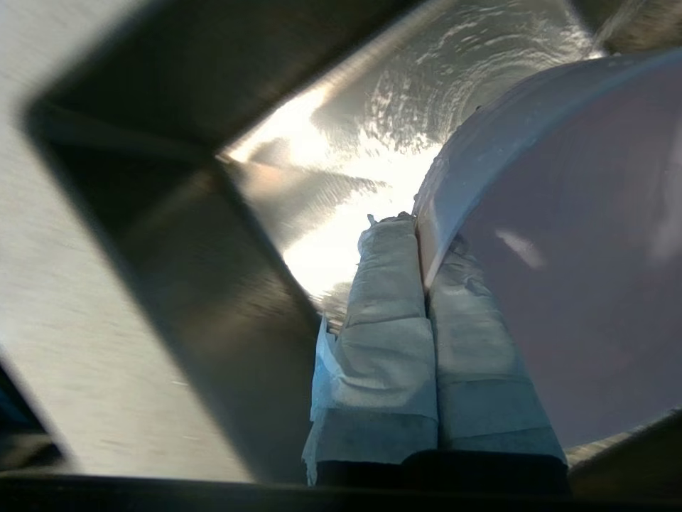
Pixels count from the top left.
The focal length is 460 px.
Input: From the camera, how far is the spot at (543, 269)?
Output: Approximately 18.8 cm.
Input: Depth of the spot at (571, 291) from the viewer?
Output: Approximately 18.9 cm.
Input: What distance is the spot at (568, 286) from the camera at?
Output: Approximately 18.9 cm.
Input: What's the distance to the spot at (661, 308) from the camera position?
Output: Approximately 18.0 cm.
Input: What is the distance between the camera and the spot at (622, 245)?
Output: Approximately 18.1 cm.
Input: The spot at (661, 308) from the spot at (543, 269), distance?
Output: Approximately 5.1 cm.
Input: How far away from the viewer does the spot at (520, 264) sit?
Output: Approximately 18.7 cm.
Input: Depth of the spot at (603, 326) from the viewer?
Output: Approximately 18.8 cm.
